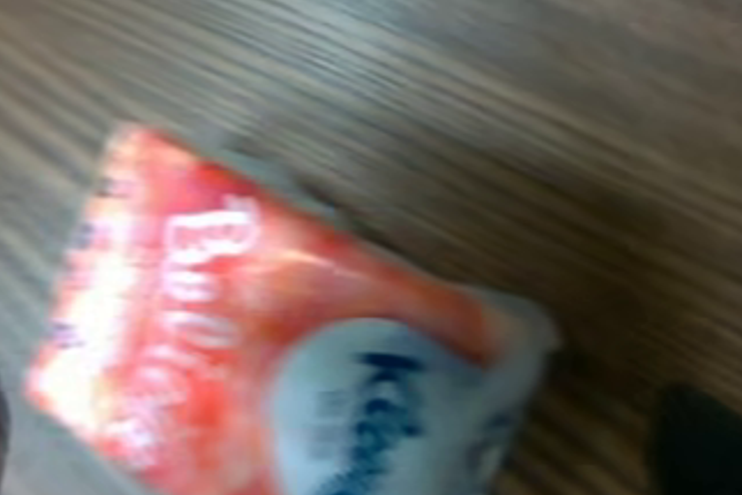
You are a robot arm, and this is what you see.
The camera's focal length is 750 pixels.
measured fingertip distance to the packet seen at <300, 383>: 0.5 centimeters
